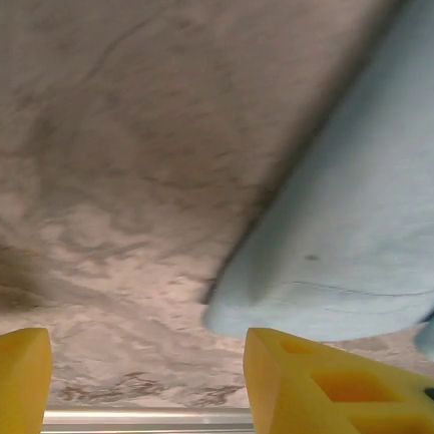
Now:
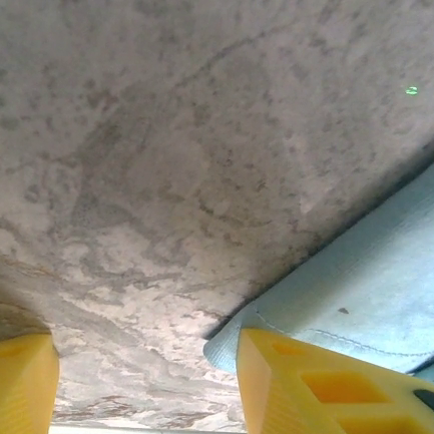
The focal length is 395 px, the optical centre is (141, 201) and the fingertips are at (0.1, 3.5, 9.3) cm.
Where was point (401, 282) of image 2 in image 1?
[356, 220]
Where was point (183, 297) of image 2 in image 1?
[161, 263]
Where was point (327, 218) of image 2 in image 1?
[264, 170]
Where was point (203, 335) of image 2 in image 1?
[197, 300]
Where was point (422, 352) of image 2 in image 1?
[417, 292]
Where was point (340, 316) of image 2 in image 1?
[311, 263]
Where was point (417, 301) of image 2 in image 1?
[385, 238]
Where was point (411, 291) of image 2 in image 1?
[373, 228]
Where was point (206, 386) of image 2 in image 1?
[223, 356]
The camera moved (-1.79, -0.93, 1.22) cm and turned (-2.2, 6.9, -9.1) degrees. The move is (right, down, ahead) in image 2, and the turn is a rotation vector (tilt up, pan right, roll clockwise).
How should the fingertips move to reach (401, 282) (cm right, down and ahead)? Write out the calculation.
In image 1: (356, 220)
Lens distortion: small
With the camera's turn undone = (356, 220) rotated by (2.2, -6.9, 9.1) degrees = (293, 232)
Parallax in x = 293 - 401 = -108 px
Pixels from centre = 293 - 141 = 152 px
Depth = (focal length * move right - pixels from centre * move ahead) / parallax = (395 * (-1.79) - 152 * 1.22) / (-108) = (-707.05 - 185.44) / (-108) = -892.49 / (-108) = 8.3 cm
Right of the camera = (x - centre x) * depth / focal length = (401 - 141) * 8.3 / 395 = 5.5 cm
Down from the camera = (y - centre y) * depth / focal length = (282 - 201) * 8.3 / 395 = 1.7 cm
Offset = (right, down, depth) - fingertips = (5.5, 1.7, 8.3) - (0.1, 3.5, 9.3) = (5.4, -1.8, -1.0) cm
Between the fingers? no
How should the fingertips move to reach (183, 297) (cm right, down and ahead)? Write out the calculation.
In image 1: (161, 263)
Lens distortion: small
With the camera's turn undone = (161, 263) rotated by (2.2, -6.9, 9.1) degrees = (105, 246)
Parallax in x = 105 - 183 = -78 px
Pixels from centre = 105 - 141 = -36 px
Depth = (focal length * move right - pixels from centre * move ahead) / parallax = (395 * (-1.79) - (-36) * 1.22) / (-78) = (-707.05 - (-43.92)) / (-78) = -663.13 / (-78) = 8.5 cm
Right of the camera = (x - centre x) * depth / focal length = (183 - 141) * 8.5 / 395 = 0.9 cm
Down from the camera = (y - centre y) * depth / focal length = (297 - 201) * 8.5 / 395 = 2.1 cm
Offset = (right, down, depth) - fingertips = (0.9, 2.1, 8.5) - (0.1, 3.5, 9.3) = (0.8, -1.4, -0.8) cm
Between the fingers? maybe
